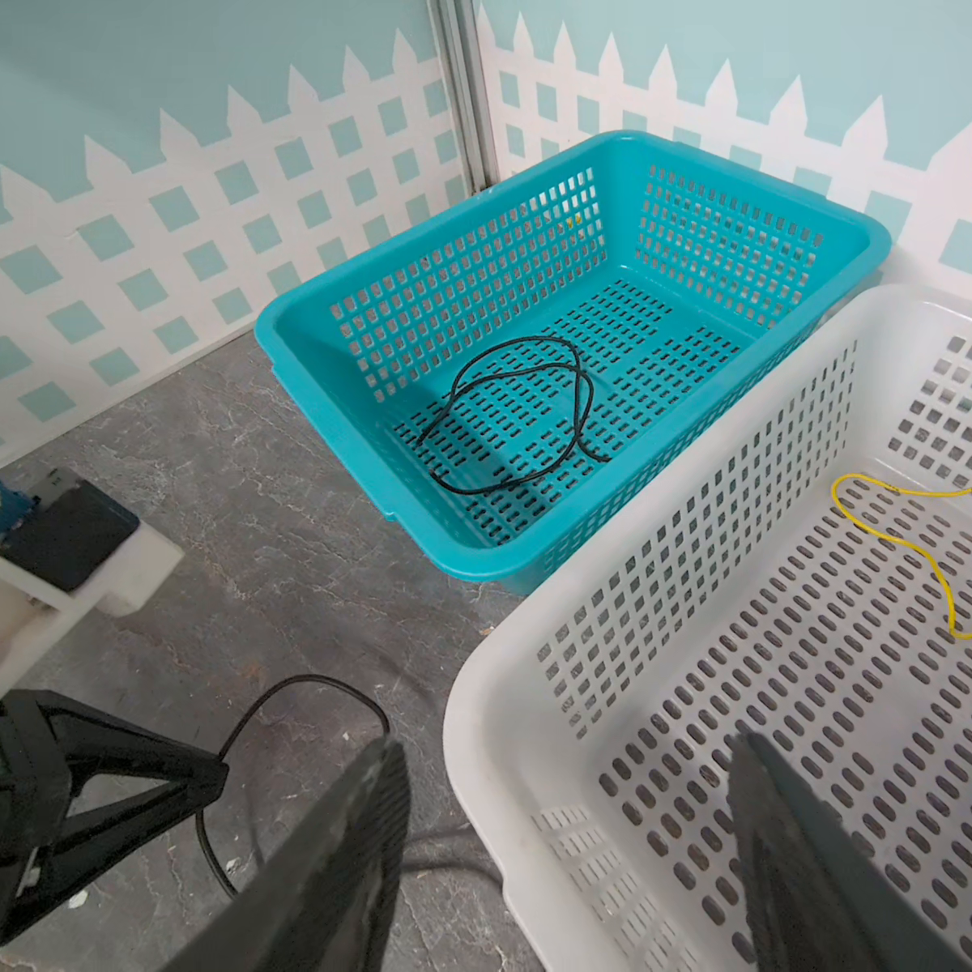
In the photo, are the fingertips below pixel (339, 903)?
no
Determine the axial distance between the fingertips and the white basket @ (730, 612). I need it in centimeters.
approximately 18.0 cm
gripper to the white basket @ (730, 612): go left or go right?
right
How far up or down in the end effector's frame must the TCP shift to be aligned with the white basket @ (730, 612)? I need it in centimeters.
down 12.4 cm
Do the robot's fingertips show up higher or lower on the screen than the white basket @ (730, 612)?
lower
